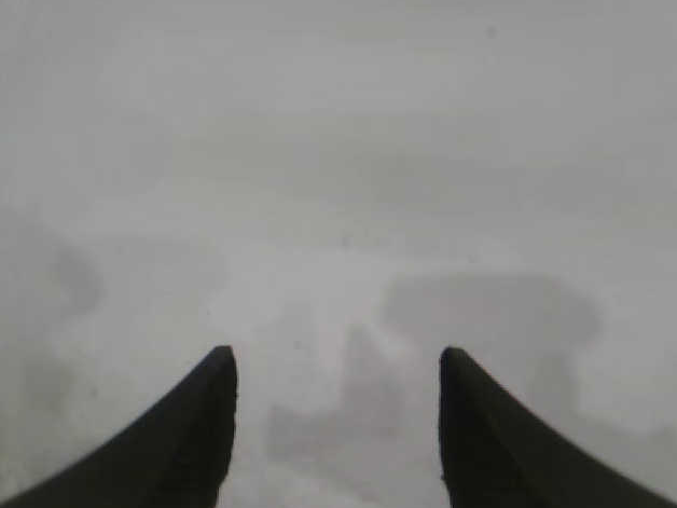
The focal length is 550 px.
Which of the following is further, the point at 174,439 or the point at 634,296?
the point at 634,296

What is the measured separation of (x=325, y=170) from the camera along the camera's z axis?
0.835 ft

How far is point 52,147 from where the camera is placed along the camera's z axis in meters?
0.30

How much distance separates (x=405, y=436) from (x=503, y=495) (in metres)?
0.14

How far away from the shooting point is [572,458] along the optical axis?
8.0 centimetres

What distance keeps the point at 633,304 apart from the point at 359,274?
0.11m

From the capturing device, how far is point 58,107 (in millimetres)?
307

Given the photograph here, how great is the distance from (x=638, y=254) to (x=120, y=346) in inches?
8.96

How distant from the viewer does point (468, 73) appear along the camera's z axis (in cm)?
24.5

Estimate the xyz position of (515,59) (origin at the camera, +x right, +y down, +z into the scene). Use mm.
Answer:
(77, -84, 240)

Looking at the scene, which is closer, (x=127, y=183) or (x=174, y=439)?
(x=174, y=439)

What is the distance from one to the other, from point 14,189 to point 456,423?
0.940 feet

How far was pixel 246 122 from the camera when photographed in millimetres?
272

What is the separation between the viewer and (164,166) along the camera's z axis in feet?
0.92

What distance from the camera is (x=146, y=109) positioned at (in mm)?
290

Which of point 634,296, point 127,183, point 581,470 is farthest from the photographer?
point 127,183

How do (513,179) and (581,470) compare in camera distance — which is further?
(513,179)

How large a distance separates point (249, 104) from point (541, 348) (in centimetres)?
17.5

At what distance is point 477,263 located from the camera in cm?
22.7

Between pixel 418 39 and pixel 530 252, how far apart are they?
0.11m

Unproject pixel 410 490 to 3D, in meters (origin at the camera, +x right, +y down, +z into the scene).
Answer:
(0.028, 0.091, 0.216)

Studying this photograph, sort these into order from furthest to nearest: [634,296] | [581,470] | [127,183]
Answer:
[127,183], [634,296], [581,470]

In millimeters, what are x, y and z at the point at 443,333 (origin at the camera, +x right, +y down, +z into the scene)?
(43, 32, 224)
